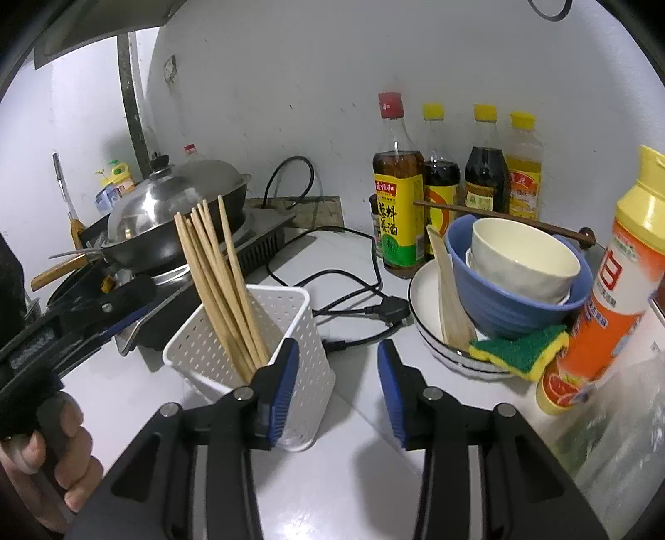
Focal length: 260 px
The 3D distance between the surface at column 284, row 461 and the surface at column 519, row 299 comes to 23.9 centimetres.
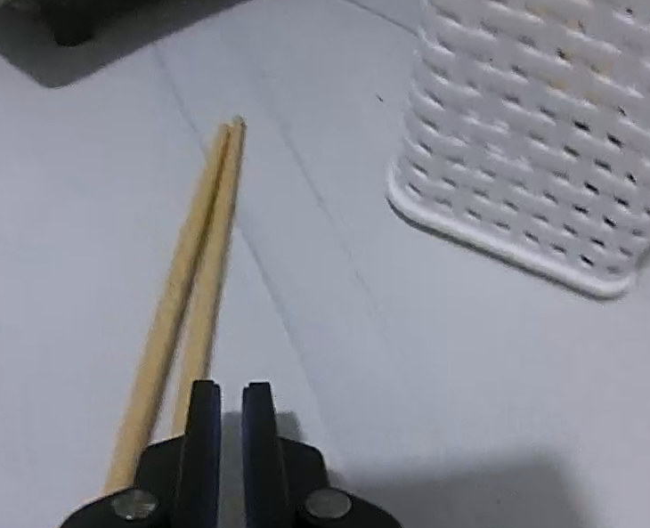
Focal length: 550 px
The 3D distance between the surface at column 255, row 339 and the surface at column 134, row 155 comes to 9.9 centimetres.
